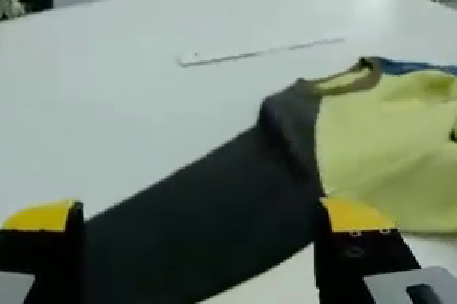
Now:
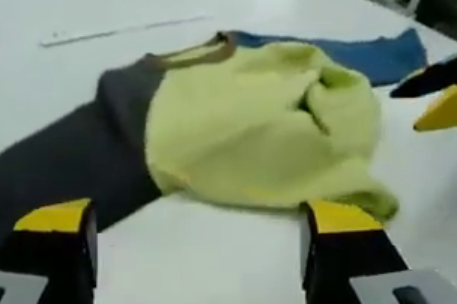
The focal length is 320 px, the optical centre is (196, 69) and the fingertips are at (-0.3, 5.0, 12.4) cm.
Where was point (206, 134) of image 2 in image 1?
[381, 164]
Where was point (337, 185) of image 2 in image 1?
out of view
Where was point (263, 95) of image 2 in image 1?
[420, 125]
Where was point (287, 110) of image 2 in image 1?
[444, 141]
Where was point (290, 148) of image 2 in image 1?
[447, 176]
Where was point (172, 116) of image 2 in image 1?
[338, 144]
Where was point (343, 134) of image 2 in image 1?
out of view
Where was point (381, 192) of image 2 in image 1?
out of view
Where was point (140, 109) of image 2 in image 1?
[307, 136]
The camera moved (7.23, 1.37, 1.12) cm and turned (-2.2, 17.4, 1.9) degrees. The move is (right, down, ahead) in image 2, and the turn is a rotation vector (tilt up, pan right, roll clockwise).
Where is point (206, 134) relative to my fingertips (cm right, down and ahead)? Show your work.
Match in image 1: (381, 164)
Lens distortion: too large to triangulate
Depth ≈ 26.0 cm
Right of the camera = (x − centre x) × depth ÷ focal length = (206 − 196) × 26.0 ÷ 320 = 0.8 cm
Down from the camera = (y − centre y) × depth ÷ focal length = (134 − 69) × 26.0 ÷ 320 = 5.3 cm
Offset = (right, down, depth) − fingertips = (0.8, 5.3, 26.0) − (-0.3, 5.0, 12.4) = (1.1, 0.3, 13.6) cm
Between the fingers? no
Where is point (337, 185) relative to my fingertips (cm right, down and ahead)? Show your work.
Match in image 1: out of view, so can't triangulate
Depth ≈ 20.3 cm
Right of the camera ≈ 10.1 cm
Down from the camera ≈ 8.3 cm
Offset = (right, down, depth) − fingertips = (10.1, 8.3, 20.3) − (-0.3, 5.0, 12.4) = (10.4, 3.3, 7.9) cm
Between the fingers? no
